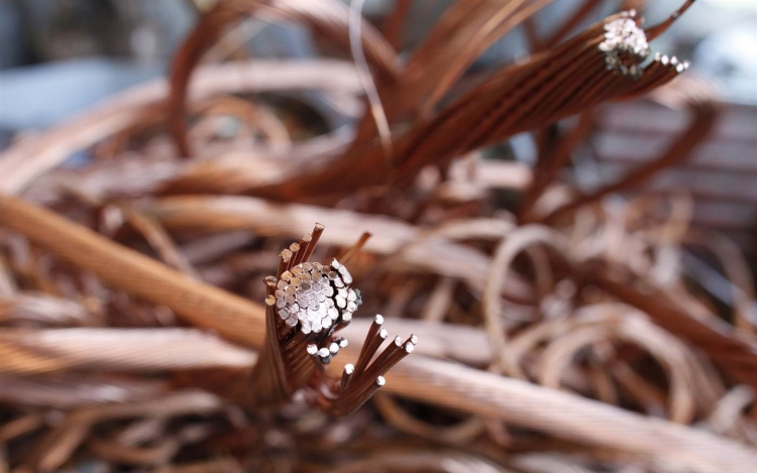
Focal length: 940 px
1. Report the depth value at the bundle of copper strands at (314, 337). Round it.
24 centimetres.
